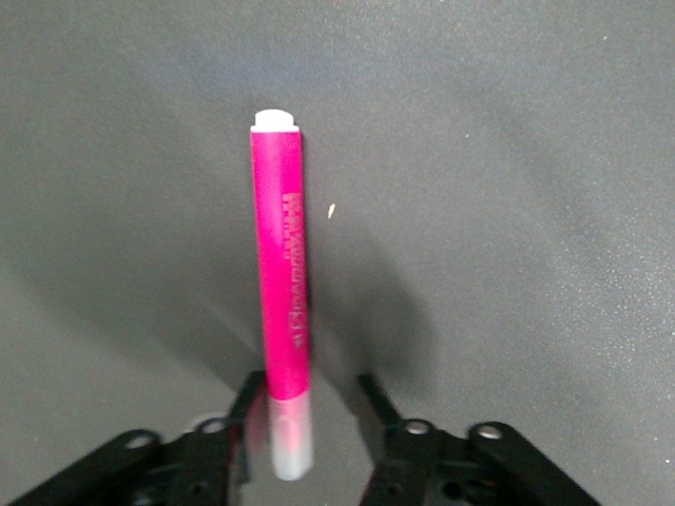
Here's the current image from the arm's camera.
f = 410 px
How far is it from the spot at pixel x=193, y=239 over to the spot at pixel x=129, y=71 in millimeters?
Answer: 61
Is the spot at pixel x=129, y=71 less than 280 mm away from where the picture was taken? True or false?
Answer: True.
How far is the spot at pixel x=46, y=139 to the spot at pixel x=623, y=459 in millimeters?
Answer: 241
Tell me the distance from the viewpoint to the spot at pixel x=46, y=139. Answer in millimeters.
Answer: 148
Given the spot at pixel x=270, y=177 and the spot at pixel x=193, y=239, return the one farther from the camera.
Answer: spot at pixel x=193, y=239
